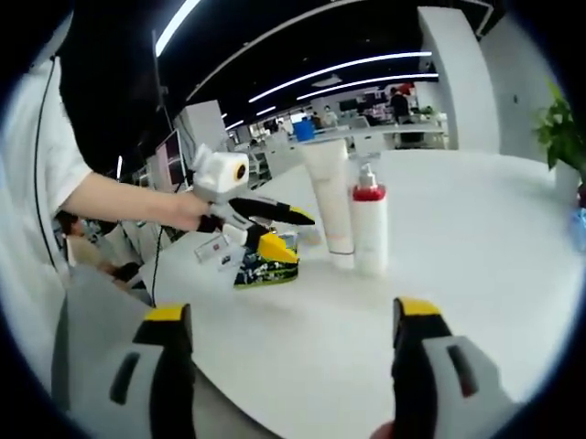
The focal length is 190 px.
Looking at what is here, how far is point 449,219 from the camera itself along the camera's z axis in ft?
0.942

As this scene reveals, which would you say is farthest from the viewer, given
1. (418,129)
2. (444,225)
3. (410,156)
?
(418,129)

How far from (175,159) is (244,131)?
5.222 m

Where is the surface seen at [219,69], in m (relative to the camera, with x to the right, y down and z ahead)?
(-1.367, -2.844, 2.627)

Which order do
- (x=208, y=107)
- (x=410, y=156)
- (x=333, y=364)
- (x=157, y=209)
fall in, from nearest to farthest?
(x=333, y=364)
(x=157, y=209)
(x=410, y=156)
(x=208, y=107)

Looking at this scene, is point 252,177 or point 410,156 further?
point 252,177

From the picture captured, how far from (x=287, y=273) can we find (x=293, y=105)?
6026mm

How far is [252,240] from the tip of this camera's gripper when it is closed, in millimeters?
104

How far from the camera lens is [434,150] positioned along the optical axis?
0.760m

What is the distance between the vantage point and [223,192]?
241 millimetres

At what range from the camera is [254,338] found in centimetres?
20.6

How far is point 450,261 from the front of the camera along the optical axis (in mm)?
208

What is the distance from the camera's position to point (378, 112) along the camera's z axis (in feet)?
12.934

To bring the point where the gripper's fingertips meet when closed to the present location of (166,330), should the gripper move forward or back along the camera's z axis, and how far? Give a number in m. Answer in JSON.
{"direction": "back", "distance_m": 0.061}

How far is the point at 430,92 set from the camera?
11.249ft

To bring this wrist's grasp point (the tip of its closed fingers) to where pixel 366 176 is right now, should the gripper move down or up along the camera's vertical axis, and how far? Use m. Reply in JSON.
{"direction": "up", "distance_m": 0.101}

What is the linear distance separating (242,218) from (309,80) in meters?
6.212

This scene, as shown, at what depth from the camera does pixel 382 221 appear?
0.678 feet

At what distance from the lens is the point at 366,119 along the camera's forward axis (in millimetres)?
2978

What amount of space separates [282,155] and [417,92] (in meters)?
4.677

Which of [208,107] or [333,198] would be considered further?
[208,107]

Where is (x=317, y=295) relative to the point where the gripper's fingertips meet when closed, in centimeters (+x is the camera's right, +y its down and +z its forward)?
(2.5, 5.2, 12.1)

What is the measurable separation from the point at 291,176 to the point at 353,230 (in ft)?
2.348

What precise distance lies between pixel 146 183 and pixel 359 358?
70.31 inches

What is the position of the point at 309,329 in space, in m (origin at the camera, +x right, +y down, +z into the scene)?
(0.022, 0.134, 0.202)

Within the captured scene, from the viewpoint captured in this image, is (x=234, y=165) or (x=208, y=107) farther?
(x=208, y=107)

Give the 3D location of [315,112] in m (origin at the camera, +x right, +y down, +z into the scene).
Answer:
(0.732, -3.225, 5.143)
